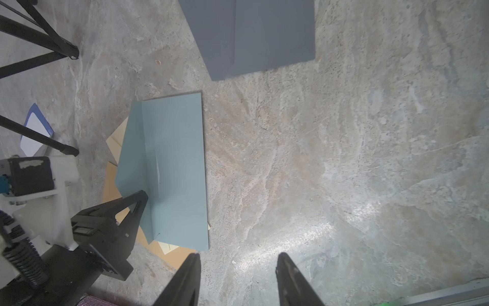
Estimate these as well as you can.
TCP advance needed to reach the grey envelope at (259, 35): 19 cm
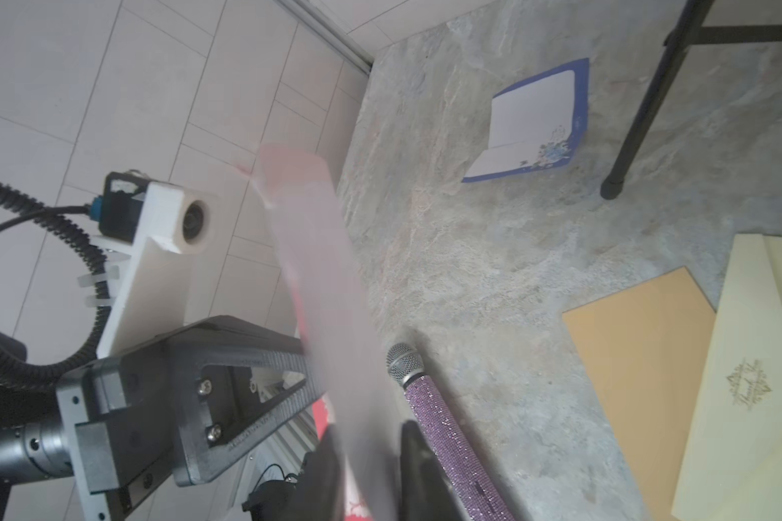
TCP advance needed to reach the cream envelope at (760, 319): 15 cm
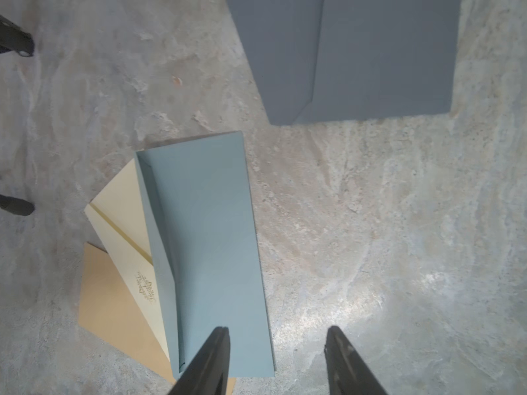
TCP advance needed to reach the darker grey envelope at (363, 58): 13 cm
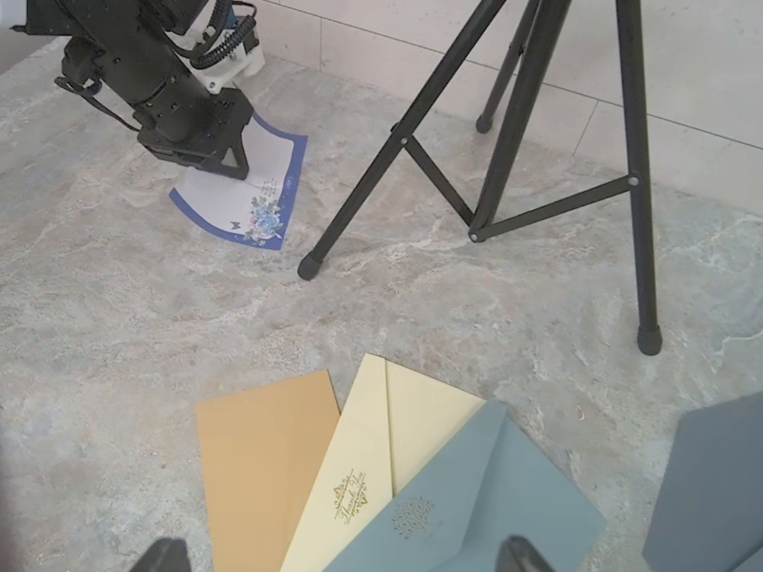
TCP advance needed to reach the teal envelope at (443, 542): 17 cm
